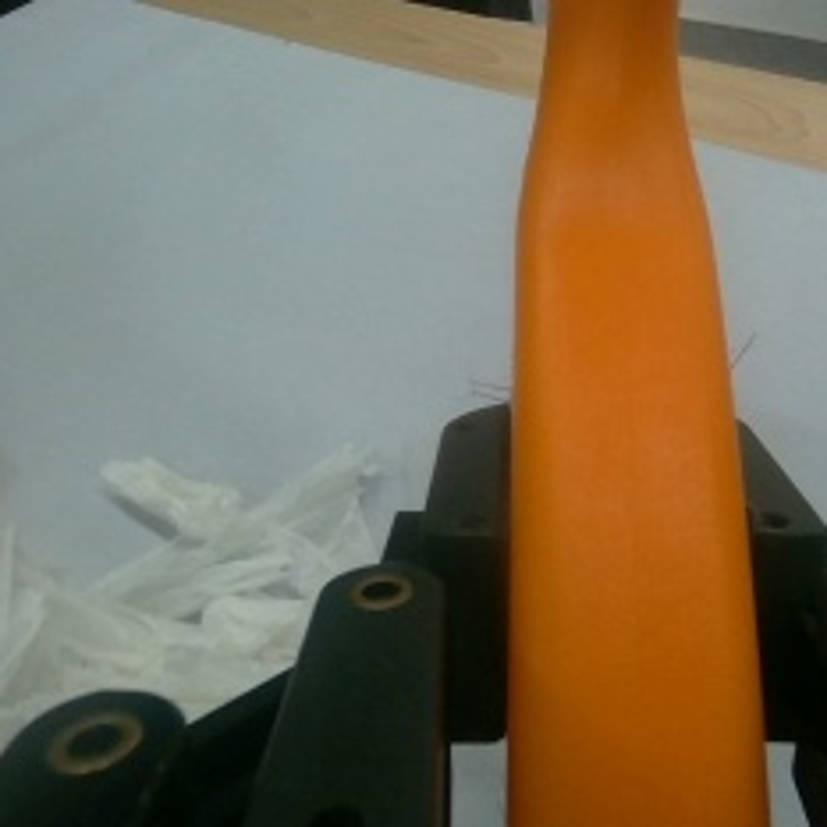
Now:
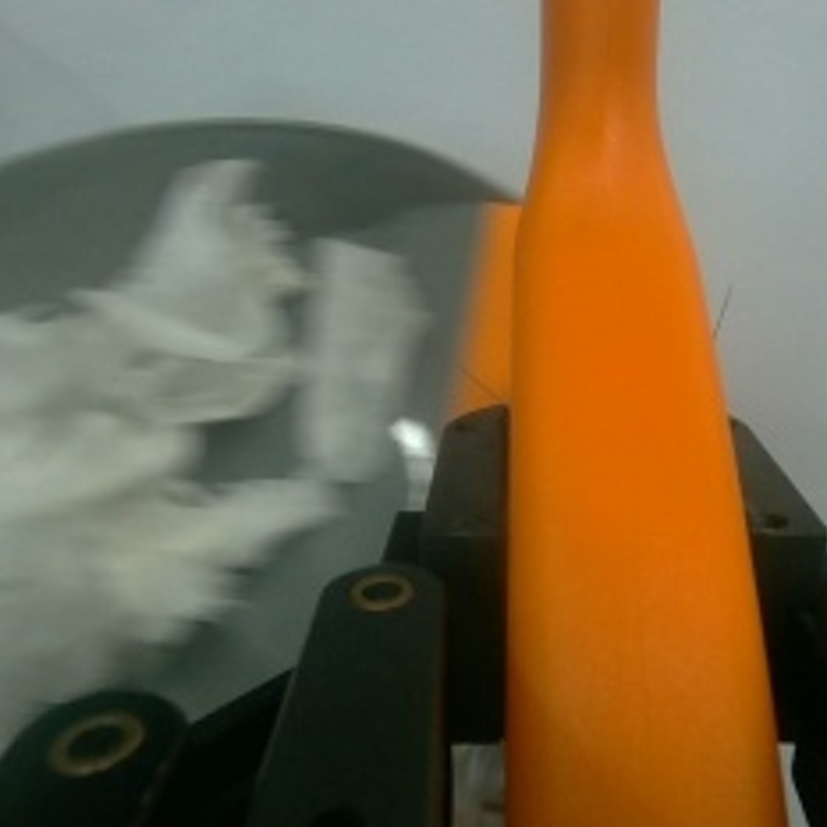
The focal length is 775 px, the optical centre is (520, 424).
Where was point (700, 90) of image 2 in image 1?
[145, 366]
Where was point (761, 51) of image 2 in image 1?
[203, 327]
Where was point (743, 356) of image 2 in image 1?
[99, 594]
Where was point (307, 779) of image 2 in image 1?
on the gripper
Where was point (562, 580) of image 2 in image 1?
moved
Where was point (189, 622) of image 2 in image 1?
out of view
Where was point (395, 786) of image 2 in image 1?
on the gripper
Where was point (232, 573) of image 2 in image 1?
out of view
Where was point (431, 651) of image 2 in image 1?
on the gripper
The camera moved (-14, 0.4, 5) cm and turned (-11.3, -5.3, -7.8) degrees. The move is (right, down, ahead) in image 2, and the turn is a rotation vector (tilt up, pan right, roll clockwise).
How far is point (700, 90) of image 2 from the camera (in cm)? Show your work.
Same point in image 1: (145, 366)
Lens distortion: small
With the camera's turn undone = (145, 366) rotated by (11.3, 5.3, 7.8) degrees = (238, 167)
Disparity in x = 238 - 700 = -462 px
Pixels from centre = 238 - 520 = -282 px
Depth = (focal length × move right - pixels from centre × move ahead) / disparity = (775 × (-14) - (-282) × 5) / (-462) = (-10850 - (-1410)) / (-462) = -9440 / (-462) = 20.4 cm
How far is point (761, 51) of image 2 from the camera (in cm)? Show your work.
Same point in image 1: (203, 327)
Lens distortion: small
With the camera's turn undone = (203, 327) rotated by (11.3, 5.3, 7.8) degrees = (297, 133)
Disparity in x = 297 - 761 = -464 px
Pixels from centre = 297 - 520 = -223 px
Depth = (focal length × move right - pixels from centre × move ahead) / disparity = (775 × (-14) - (-223) × 5) / (-464) = (-10850 - (-1115)) / (-464) = -9735 / (-464) = 21.0 cm
